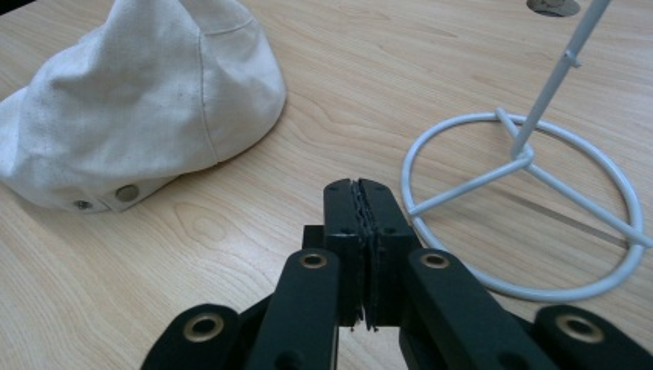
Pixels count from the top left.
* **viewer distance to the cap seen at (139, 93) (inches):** 7.1
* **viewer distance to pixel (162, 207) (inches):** 8.5
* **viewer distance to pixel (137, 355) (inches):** 6.4
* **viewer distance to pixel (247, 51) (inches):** 9.9
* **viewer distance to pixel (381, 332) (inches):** 6.4
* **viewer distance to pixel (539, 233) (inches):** 7.4
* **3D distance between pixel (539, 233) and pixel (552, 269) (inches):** 0.8
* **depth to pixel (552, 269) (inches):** 6.9
